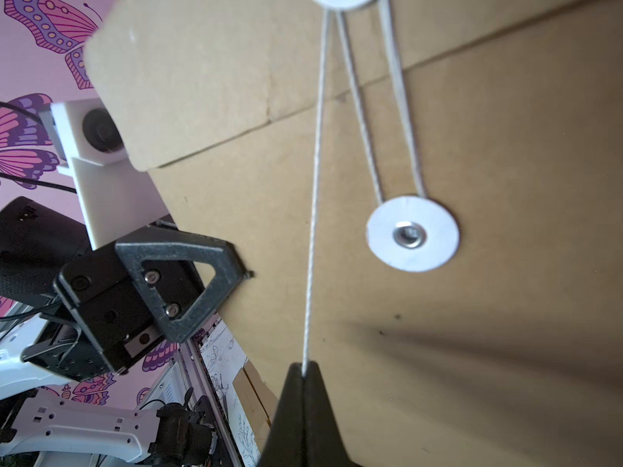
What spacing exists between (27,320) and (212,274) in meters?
0.264

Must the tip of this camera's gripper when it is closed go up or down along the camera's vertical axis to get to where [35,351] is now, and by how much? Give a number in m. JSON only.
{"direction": "down", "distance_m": 0.046}

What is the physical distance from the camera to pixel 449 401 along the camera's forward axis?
0.092m

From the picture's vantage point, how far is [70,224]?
0.196 meters

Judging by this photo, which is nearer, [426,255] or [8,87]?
[426,255]

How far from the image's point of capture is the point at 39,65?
48.3 centimetres

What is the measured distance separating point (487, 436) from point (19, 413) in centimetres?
52.8

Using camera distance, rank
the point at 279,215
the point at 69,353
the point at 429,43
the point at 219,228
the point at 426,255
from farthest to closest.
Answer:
the point at 69,353 → the point at 219,228 → the point at 279,215 → the point at 426,255 → the point at 429,43

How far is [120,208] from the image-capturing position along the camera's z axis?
15.8 cm

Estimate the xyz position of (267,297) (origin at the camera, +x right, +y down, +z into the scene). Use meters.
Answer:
(-0.020, 0.027, 0.120)

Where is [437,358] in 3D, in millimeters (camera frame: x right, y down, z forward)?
(39, 36, 83)

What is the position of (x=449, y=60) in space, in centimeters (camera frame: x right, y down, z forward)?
(2.3, -2.8, 4.5)

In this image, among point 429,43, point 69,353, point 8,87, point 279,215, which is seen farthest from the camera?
point 8,87

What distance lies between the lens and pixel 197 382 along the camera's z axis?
0.676 m

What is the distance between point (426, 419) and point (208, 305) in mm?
107

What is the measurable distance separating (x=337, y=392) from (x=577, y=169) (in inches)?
4.89

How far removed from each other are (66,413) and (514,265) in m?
0.567

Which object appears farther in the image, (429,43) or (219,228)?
(219,228)

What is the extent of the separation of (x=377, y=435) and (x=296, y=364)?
0.076 m

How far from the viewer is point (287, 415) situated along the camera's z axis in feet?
0.232

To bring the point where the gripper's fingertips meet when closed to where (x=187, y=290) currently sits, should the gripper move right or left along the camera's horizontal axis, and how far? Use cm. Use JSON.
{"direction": "left", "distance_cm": 7.0}

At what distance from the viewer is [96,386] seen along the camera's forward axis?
0.691 meters

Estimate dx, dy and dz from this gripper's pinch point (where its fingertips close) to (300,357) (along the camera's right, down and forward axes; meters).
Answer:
(-0.003, 0.008, 0.036)

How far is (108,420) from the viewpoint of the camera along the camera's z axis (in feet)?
1.365

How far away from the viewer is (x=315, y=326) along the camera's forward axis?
111mm

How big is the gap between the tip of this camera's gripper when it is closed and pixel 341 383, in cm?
3.8

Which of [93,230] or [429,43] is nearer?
[429,43]
